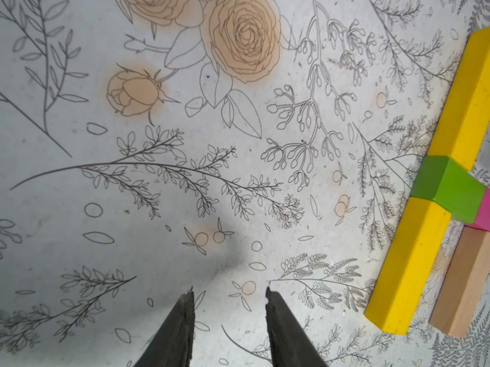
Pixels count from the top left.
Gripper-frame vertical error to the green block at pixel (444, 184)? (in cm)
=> In the gripper frame, the vertical correction needed to align with the green block at pixel (444, 184) is 2.4 centimeters up.
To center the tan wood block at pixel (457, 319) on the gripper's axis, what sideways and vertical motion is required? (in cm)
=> You'd move 19.9 centimeters to the right and 8.9 centimeters down.
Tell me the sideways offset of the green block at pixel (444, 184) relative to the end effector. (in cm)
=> 15.0 centimeters to the right, more or less.
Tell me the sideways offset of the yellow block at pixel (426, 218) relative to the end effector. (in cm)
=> 13.7 centimeters to the right, more or less.
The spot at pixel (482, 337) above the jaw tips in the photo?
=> No.
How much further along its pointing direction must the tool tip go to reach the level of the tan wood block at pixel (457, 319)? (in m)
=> That'd be 0.046 meters.
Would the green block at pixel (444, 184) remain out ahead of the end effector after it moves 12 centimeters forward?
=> no
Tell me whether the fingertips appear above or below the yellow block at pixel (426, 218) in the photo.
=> The fingertips appear below the yellow block at pixel (426, 218) in the photo.
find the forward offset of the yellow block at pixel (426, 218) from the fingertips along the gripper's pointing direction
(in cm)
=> Something like 5.3 centimeters.
